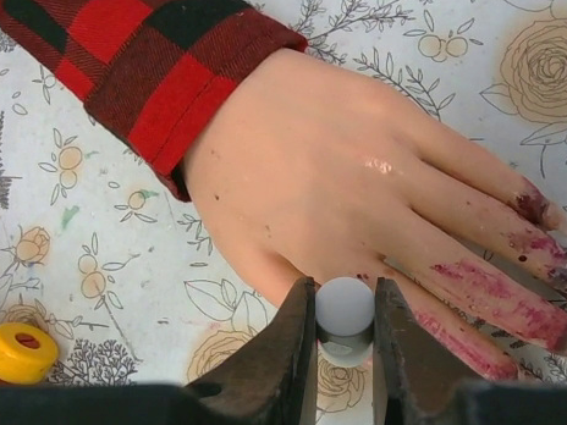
point (93, 69) distance to camera	19.6cm
point (424, 48) camera range	20.5cm
straight-line distance point (93, 69) to point (424, 48)	12.3cm
d(point (127, 366), point (372, 92))	15.3cm
point (334, 54) to point (557, 110) dist	9.1cm
